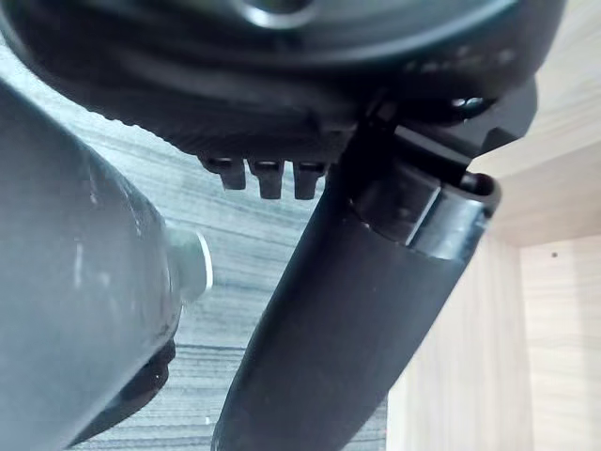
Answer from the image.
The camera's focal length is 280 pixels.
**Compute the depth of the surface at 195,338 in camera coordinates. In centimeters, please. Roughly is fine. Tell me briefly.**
Close to 43 centimetres.

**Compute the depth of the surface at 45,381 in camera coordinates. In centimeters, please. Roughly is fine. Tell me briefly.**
Close to 7 centimetres.

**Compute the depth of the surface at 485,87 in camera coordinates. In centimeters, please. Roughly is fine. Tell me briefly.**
Close to 4 centimetres.

